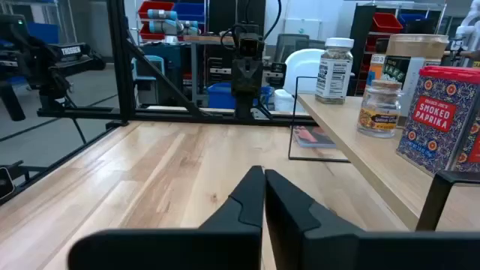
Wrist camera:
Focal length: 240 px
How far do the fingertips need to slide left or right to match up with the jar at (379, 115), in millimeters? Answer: About 141mm right.
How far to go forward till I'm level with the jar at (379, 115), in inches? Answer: About 6in along the axis.
